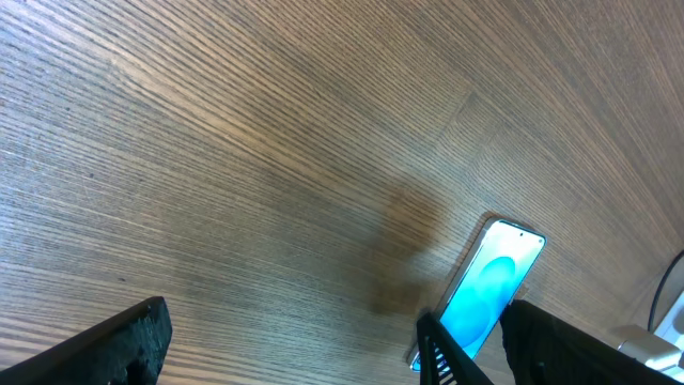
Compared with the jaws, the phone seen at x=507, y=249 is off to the right.
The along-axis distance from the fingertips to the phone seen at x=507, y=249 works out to 15.9 centimeters.
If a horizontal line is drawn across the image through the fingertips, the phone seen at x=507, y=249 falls above it.
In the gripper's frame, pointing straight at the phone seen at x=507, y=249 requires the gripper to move down.
